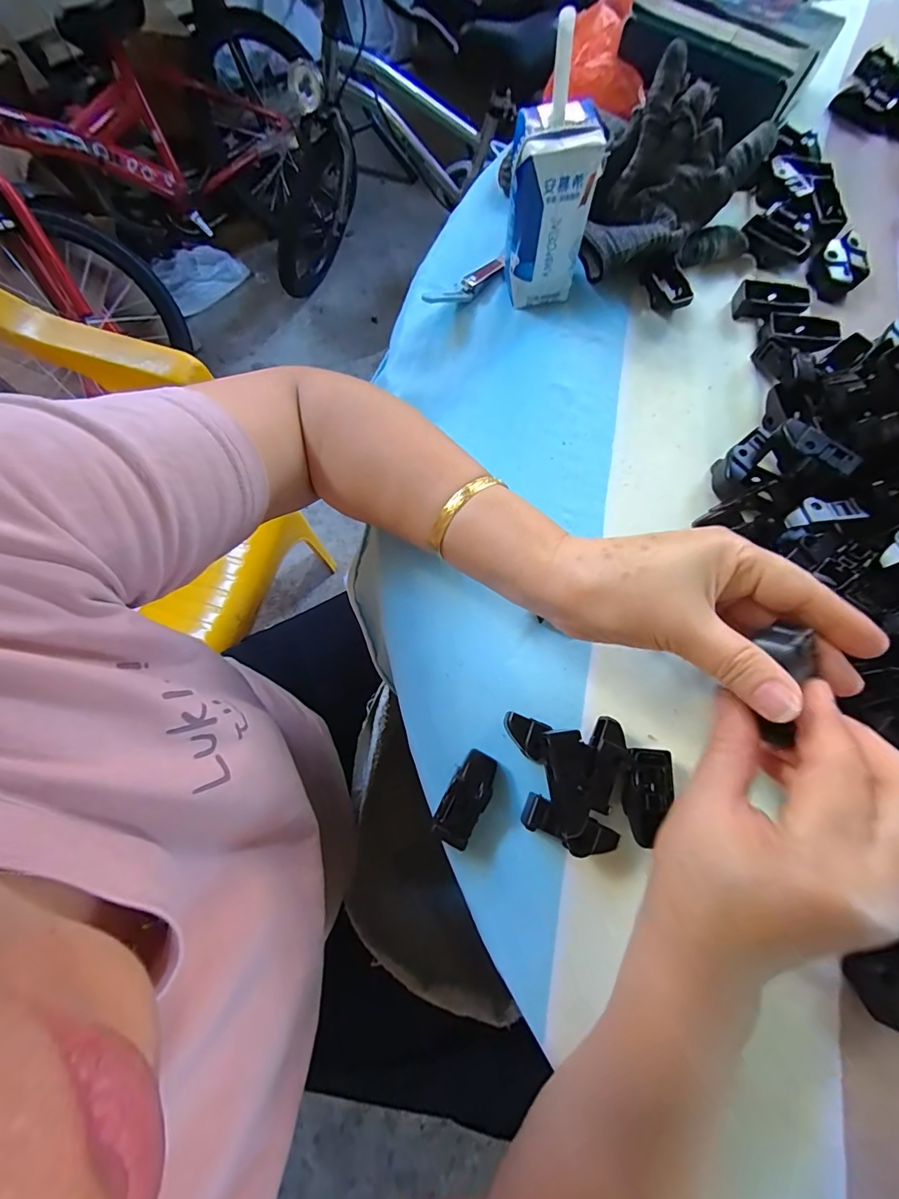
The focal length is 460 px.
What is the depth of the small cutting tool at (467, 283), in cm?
35.8
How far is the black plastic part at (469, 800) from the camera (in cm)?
25.4
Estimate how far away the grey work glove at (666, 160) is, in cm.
33.7
